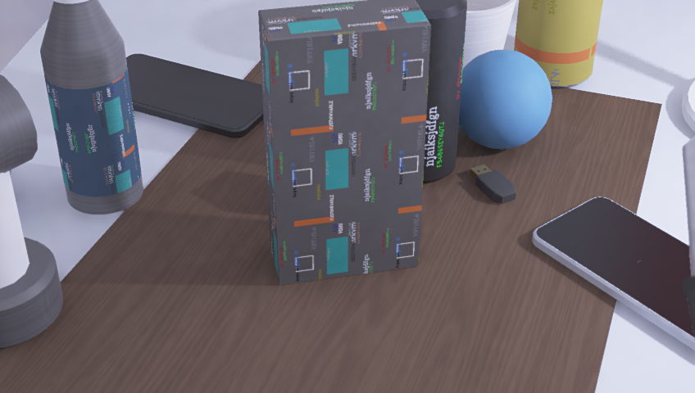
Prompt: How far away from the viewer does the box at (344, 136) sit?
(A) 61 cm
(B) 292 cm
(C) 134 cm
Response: (A)

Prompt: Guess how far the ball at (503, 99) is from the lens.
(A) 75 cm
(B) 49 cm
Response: (A)

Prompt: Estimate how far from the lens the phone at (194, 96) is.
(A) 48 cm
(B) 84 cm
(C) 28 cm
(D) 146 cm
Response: (B)

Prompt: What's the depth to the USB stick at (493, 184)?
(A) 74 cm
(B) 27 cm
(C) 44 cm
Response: (A)

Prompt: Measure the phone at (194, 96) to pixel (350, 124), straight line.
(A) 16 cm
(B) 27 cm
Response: (B)

